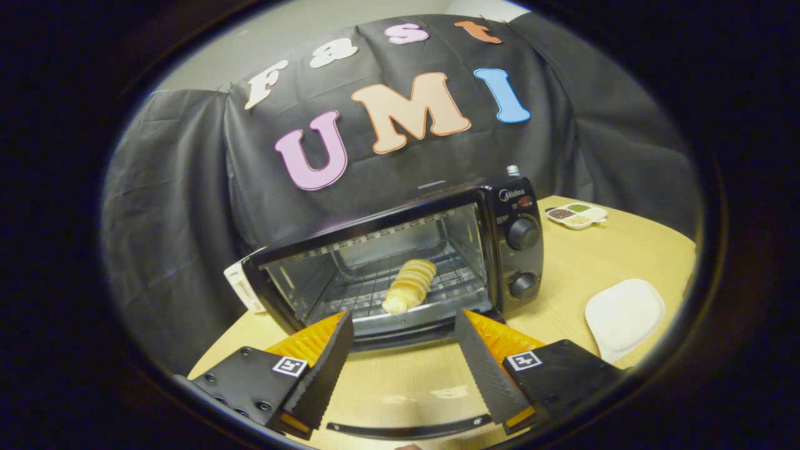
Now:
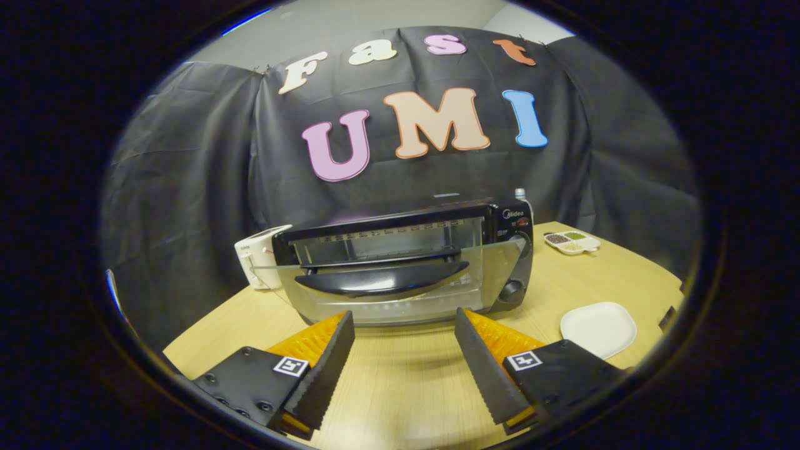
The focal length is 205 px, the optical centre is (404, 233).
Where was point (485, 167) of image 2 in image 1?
[471, 150]
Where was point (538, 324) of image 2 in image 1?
[559, 315]
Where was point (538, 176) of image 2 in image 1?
[527, 151]
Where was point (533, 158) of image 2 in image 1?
[519, 133]
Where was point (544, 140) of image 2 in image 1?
[526, 114]
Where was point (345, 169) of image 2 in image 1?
[324, 174]
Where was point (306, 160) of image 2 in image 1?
[284, 173]
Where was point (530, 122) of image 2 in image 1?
[508, 98]
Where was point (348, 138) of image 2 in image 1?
[322, 142]
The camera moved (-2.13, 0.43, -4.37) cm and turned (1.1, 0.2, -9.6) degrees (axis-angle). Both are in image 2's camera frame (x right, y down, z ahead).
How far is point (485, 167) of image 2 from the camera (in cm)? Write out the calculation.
In image 1: (471, 150)
Lens distortion: too large to triangulate
Depth by eye ≈ 67.2 cm
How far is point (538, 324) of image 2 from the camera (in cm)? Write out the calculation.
In image 1: (559, 315)
Lens distortion: too large to triangulate
Depth by eye ≈ 24.0 cm
